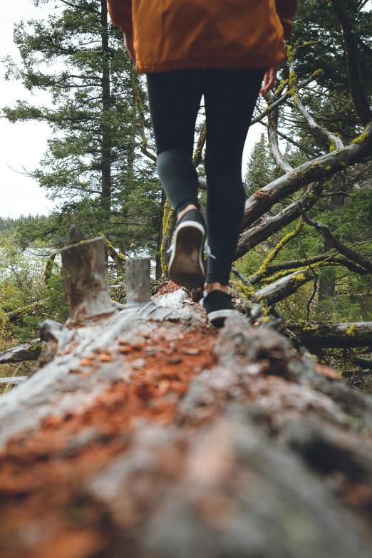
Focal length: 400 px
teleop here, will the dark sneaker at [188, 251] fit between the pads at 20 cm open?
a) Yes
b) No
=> a) Yes
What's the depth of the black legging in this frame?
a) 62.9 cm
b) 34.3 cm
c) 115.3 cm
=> c) 115.3 cm
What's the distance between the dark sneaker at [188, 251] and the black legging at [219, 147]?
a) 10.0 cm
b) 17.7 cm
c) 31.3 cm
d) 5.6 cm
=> c) 31.3 cm
